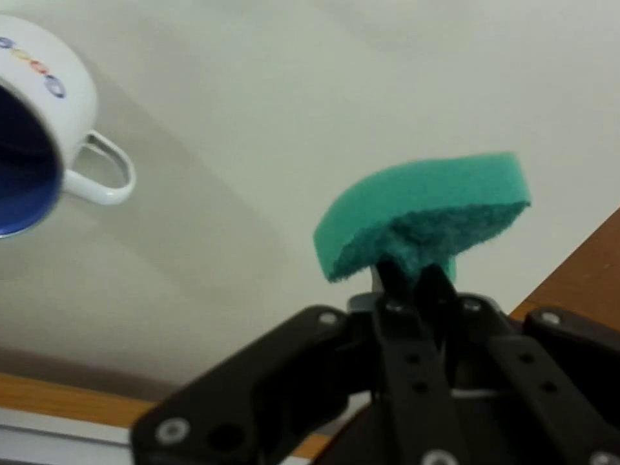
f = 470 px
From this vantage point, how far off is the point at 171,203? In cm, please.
34.7 centimeters.
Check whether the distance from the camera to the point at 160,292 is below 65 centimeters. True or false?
True.
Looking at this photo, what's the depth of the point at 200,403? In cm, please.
9.1 centimeters.
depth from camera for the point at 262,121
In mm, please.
318 millimeters.
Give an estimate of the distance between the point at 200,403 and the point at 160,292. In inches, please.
12.6 inches.
